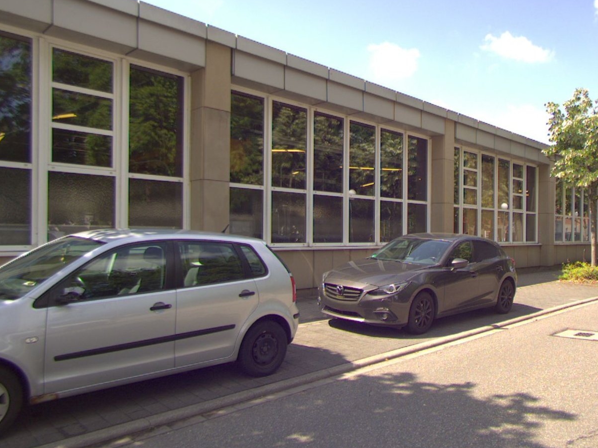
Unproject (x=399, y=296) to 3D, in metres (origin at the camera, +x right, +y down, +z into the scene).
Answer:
(1.42, 0.98, 6.79)

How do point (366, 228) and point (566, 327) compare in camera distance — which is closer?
point (566, 327)

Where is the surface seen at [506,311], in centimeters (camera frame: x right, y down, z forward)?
(393, 159, 886)

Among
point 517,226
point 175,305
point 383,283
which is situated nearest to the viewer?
point 175,305

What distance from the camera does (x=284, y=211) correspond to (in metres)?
14.8

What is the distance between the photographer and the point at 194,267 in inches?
236

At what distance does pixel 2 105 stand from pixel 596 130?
21.3 meters

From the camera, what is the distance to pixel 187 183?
30.4ft

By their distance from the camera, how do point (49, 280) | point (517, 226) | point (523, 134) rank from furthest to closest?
point (517, 226)
point (523, 134)
point (49, 280)

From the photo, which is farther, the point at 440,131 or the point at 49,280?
the point at 440,131

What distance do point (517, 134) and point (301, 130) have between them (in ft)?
32.6

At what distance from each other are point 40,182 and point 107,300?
442 cm

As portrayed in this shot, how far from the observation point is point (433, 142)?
46.5 ft

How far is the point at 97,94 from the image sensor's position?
335 inches

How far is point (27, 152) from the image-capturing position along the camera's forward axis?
7.75 m

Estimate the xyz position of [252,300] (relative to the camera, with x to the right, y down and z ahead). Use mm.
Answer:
(-462, 745, 5088)

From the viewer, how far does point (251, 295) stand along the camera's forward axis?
16.9 ft

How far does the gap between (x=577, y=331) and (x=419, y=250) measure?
10.1 ft

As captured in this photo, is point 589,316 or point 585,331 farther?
point 589,316

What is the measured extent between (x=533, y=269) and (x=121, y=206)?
14663mm

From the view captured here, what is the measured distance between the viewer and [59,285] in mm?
3996

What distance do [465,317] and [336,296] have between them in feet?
8.46

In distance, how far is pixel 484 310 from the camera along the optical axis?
881 cm
